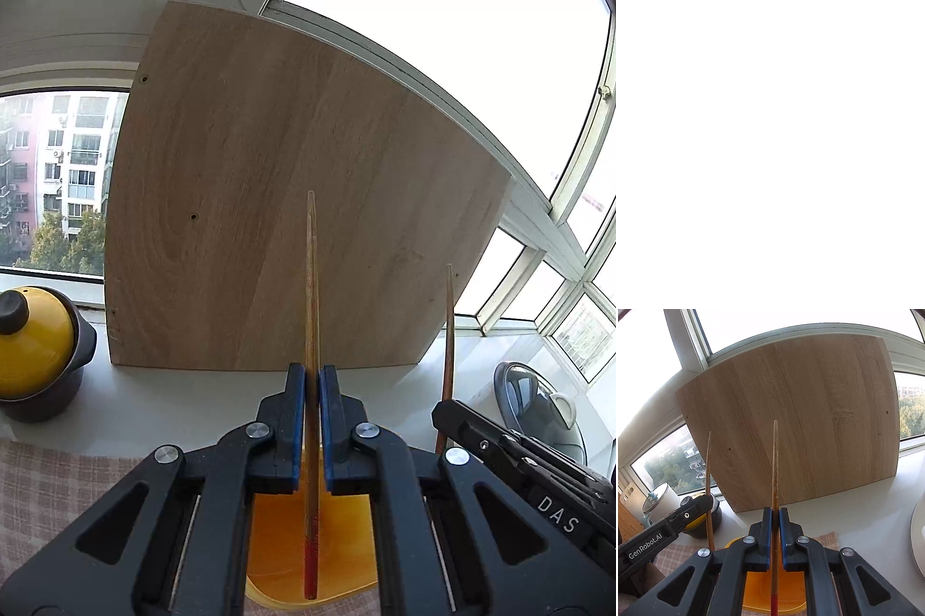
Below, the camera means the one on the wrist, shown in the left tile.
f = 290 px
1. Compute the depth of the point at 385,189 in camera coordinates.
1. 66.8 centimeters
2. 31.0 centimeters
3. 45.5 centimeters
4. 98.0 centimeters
2
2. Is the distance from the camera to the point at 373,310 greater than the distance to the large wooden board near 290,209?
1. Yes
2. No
1
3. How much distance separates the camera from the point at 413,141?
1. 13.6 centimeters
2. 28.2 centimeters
2
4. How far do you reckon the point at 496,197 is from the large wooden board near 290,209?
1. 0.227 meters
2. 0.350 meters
2
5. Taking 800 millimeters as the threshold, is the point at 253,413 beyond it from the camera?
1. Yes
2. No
2
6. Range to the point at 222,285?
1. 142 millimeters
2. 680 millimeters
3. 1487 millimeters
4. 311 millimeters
4
